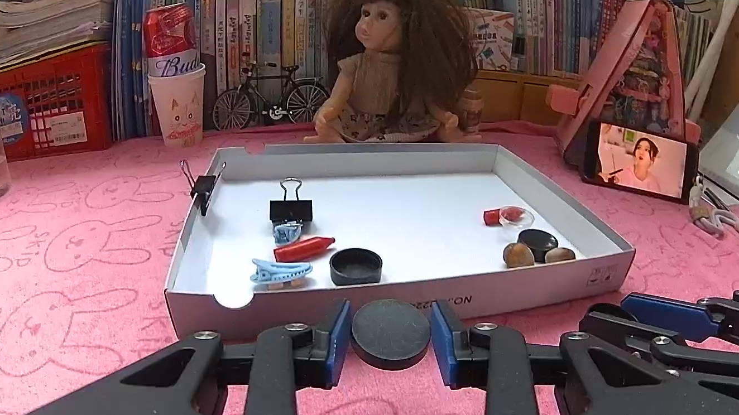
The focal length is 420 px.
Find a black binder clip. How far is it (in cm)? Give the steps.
Location: (283, 210)
Endpoints: (270, 202), (310, 200)
Span in pixels = √((310 - 270)² + (202 - 200)²) = 40 px
Real span ≈ 3.2 cm
Distance = focal length · real span / span in pixels = 420 · 3.2 / 40 = 33.6 cm
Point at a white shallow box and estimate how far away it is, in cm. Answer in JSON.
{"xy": [410, 202], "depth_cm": 38.3}
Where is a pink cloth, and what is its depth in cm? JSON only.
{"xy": [60, 270], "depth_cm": 23.8}
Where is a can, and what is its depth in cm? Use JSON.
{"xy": [168, 29], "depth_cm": 40.8}
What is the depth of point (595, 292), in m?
0.267
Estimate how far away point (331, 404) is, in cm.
18.2
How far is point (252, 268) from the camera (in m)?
0.268
